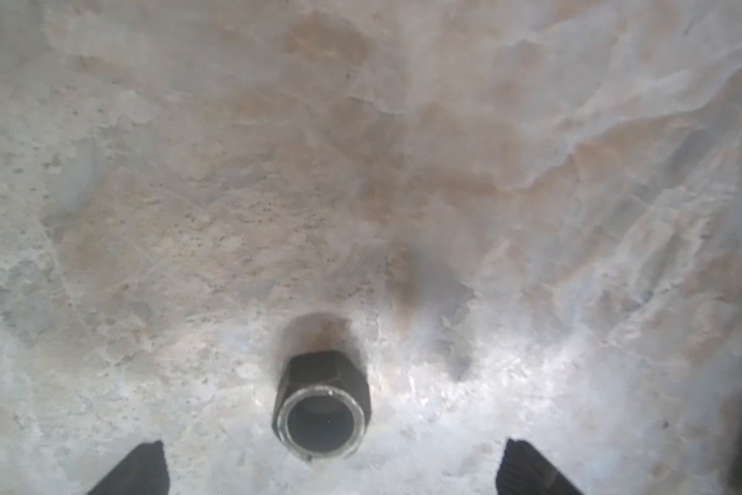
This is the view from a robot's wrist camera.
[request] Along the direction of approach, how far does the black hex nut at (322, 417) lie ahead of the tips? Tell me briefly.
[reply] 12 millimetres from the fingertips.
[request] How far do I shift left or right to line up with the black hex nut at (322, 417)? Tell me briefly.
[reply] Estimate: 2 millimetres to the left.
